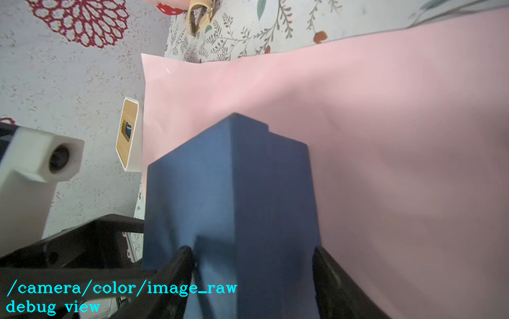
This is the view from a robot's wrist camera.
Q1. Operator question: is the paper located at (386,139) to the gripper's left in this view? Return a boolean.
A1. false

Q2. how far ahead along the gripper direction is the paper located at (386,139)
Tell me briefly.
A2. About 0.032 m along the axis.

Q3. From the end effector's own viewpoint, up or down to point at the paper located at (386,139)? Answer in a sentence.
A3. It's up.

